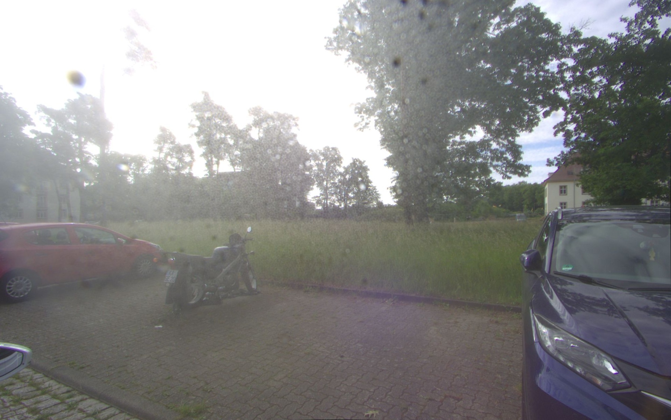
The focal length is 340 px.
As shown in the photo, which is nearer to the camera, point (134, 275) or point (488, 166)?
point (134, 275)

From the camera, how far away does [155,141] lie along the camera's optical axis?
243 feet

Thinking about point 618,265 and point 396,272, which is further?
point 396,272

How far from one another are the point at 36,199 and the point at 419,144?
9541 cm

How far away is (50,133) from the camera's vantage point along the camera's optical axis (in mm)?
71094

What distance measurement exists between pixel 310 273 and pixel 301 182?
49567 millimetres

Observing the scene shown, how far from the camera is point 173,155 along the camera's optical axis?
7546cm

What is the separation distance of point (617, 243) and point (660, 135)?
1478 centimetres

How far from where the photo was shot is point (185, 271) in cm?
545

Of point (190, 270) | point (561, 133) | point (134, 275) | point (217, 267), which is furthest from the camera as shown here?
point (561, 133)

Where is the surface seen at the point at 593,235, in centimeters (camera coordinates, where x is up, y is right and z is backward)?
(-18, 247, -329)

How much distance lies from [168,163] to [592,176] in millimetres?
75951

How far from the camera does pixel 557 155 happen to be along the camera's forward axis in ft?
141

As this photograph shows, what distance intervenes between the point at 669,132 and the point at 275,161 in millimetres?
48818

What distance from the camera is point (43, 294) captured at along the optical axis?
7111mm

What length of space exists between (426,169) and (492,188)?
9.01 m

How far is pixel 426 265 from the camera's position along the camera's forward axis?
286 inches

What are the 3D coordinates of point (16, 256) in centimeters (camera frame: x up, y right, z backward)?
(-75, -617, -664)

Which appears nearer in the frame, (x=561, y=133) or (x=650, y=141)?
(x=650, y=141)

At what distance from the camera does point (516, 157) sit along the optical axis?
24922 mm

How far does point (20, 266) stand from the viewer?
663cm

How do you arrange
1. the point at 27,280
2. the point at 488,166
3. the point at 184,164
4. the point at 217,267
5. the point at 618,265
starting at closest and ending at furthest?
the point at 618,265 < the point at 217,267 < the point at 27,280 < the point at 488,166 < the point at 184,164

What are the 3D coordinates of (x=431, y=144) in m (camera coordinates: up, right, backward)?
(4.51, 6.24, -22.42)
